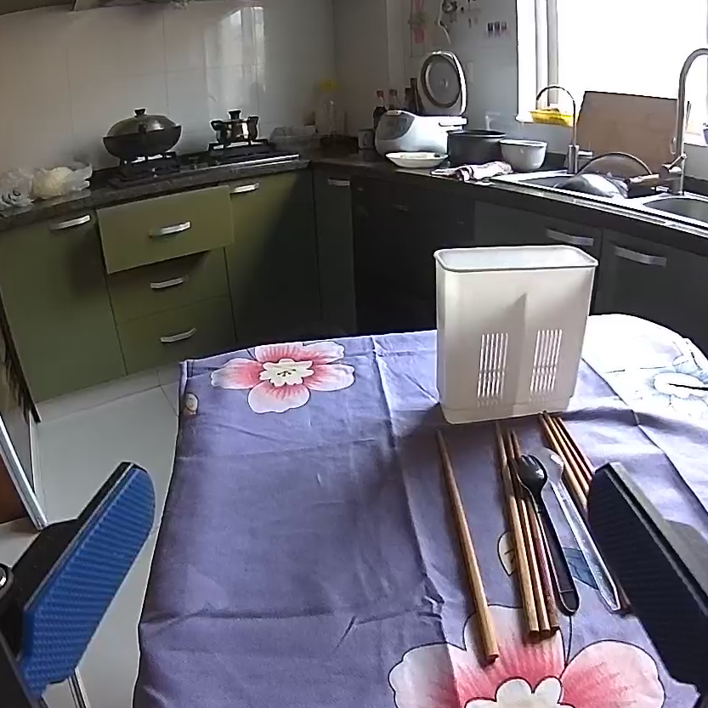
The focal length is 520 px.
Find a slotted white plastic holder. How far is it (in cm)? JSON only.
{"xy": [512, 314], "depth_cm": 45.4}
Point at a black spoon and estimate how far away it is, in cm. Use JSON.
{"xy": [531, 471], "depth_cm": 41.1}
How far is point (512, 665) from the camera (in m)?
0.261
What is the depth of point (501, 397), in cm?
49.2
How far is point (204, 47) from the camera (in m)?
2.117
